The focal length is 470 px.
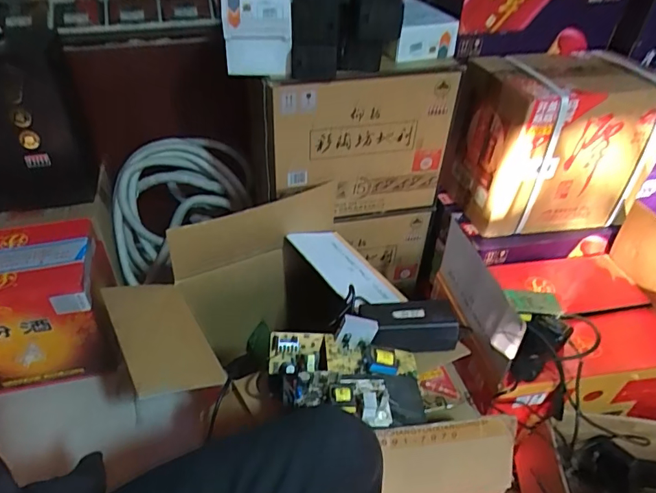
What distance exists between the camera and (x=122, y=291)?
833 millimetres

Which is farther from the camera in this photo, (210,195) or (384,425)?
(210,195)

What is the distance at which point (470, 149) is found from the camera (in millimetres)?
1015

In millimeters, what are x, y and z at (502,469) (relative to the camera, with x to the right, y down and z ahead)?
(221, 285, 606)

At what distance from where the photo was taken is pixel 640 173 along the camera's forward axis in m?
0.977

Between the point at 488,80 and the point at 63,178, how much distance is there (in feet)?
3.072

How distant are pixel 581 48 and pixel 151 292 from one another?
997 millimetres

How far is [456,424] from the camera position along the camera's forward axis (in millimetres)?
589

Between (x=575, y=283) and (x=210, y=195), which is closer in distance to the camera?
(x=575, y=283)

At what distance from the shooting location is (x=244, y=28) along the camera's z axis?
0.795m

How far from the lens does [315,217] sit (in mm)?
1036

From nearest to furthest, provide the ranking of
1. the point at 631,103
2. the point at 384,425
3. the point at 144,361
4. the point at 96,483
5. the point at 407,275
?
the point at 96,483
the point at 384,425
the point at 144,361
the point at 631,103
the point at 407,275

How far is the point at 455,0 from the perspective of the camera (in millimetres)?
1116

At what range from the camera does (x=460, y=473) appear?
23.72 inches

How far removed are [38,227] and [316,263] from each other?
2.077 ft

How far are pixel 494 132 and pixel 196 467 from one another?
77.8cm

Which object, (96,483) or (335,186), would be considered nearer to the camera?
(96,483)

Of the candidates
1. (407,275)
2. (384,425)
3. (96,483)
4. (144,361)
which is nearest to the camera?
(96,483)

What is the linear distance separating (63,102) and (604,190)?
1122 millimetres

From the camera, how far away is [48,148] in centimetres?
100.5

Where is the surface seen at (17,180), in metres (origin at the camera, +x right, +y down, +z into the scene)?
(-0.685, -0.145, 0.994)

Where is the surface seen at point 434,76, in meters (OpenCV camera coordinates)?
(0.195, -0.314, 0.917)

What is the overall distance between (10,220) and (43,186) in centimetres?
11.7
